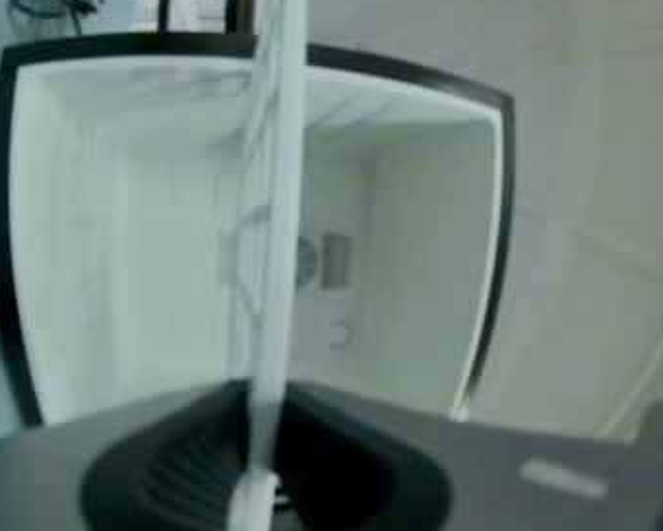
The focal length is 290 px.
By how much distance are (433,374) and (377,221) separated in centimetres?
21.6

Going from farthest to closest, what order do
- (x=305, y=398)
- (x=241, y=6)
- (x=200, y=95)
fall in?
(x=241, y=6) → (x=200, y=95) → (x=305, y=398)

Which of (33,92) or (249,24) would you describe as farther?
(249,24)

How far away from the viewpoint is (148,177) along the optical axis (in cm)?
30.9

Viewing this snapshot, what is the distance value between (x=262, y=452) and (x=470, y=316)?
25.8 centimetres

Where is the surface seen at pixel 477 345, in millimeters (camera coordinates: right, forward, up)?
(151, 297, -82)

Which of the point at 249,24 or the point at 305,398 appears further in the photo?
the point at 249,24

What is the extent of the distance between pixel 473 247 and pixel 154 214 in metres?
0.371

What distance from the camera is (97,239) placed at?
0.821ft

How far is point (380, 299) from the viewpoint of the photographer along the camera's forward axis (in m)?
0.428

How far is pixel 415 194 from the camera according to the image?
0.353 meters

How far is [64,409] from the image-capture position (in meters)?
0.182

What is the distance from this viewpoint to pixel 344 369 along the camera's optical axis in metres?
0.463

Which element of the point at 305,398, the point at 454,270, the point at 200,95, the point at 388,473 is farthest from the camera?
the point at 454,270

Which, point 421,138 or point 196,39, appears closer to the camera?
point 196,39

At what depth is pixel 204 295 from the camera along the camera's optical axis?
37.5cm

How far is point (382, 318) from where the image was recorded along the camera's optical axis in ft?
1.389

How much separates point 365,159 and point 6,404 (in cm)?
51.2

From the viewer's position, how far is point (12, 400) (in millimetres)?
152

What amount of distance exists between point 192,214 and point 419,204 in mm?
284

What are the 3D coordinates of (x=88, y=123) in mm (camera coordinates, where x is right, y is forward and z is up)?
(-225, 194, 136)

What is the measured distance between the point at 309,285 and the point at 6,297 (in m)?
0.361

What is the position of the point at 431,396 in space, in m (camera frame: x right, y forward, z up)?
(0.119, 0.336, -0.151)
